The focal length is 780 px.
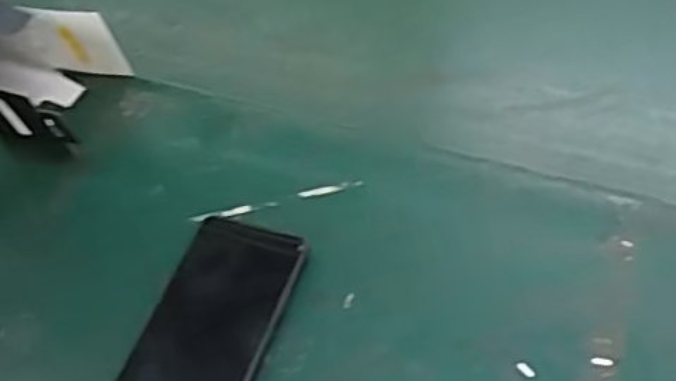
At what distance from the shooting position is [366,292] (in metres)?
0.500

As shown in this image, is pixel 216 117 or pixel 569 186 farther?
pixel 216 117

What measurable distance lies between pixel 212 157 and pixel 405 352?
0.221m

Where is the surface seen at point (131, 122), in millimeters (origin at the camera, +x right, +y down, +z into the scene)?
(-161, -53, 624)

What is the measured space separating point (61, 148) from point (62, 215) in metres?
0.061

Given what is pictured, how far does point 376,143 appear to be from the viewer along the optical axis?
57.5 centimetres

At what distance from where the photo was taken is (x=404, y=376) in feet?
1.522

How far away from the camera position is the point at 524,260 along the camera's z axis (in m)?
0.505

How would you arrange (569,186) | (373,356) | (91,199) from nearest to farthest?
(373,356), (569,186), (91,199)

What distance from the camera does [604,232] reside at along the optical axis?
20.08 inches

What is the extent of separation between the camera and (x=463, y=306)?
1.605 feet

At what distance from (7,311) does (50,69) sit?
8.96 inches

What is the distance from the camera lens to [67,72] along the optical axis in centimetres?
66.5

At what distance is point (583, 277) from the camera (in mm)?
495

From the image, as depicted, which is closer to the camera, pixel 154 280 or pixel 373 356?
pixel 373 356

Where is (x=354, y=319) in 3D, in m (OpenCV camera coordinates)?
(0.011, 0.082, 0.491)

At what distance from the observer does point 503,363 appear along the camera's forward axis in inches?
18.26

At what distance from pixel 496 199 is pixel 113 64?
1.064 feet

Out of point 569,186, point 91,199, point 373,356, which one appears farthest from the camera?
point 91,199

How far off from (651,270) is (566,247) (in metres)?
0.054

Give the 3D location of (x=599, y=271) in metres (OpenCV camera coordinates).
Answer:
(0.167, 0.052, 0.495)

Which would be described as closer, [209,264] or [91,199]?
[209,264]

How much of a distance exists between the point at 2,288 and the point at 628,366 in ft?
1.365
